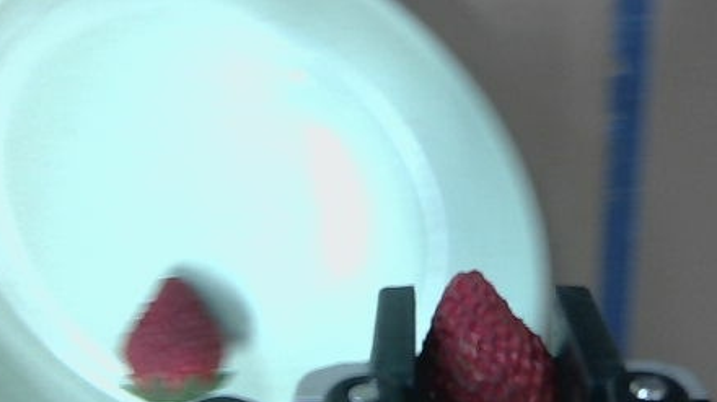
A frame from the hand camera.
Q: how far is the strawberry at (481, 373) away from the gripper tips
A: 2.4 centimeters
